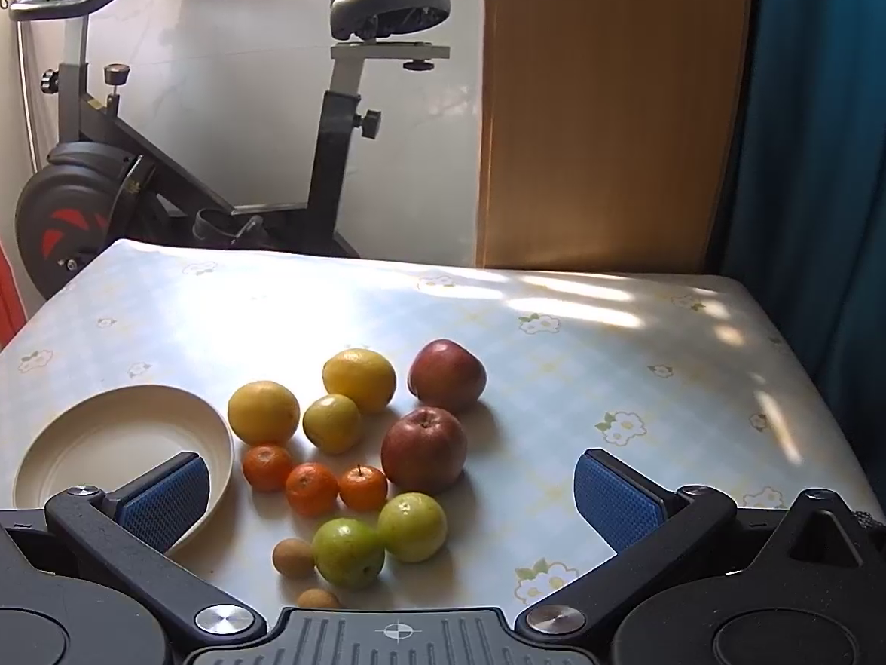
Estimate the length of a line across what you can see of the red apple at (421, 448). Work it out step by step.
Real size ≈ 6.3 cm
Edge pixels: (381, 445), (466, 453)
Size in the image = √((466 − 381)² + (453 − 445)²) = 85 px
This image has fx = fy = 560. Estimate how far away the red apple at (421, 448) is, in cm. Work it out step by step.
Distance from the camera = focal length × real size ÷ size in the image = 560 × 6.3 ÷ 85 = 41.5 cm
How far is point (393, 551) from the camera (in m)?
0.353
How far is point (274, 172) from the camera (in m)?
1.340
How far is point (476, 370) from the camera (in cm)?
46.4
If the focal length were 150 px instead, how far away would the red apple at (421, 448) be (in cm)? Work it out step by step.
Distance from the camera = focal length × real size ÷ size in the image = 150 × 6.3 ÷ 85 = 11.1 cm
